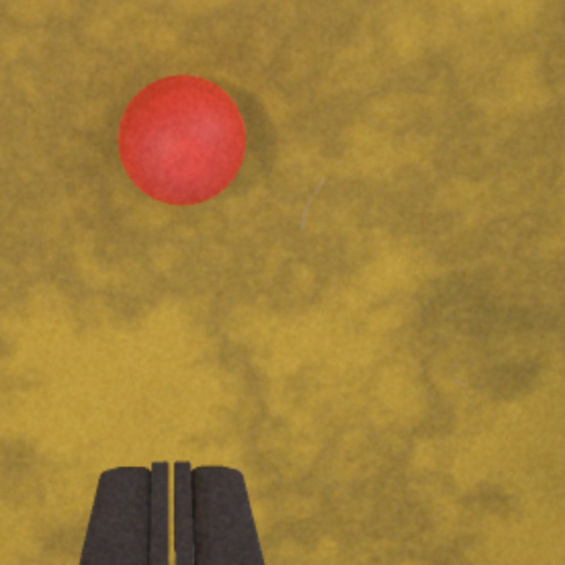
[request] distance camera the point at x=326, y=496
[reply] 0.332 m.
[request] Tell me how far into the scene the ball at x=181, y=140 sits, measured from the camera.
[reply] 0.205 m.
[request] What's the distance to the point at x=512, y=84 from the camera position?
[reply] 0.258 m.
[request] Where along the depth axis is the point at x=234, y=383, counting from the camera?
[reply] 0.295 m.
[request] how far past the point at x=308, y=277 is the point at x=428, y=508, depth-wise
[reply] 0.068 m.
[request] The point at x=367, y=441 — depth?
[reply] 0.321 m.
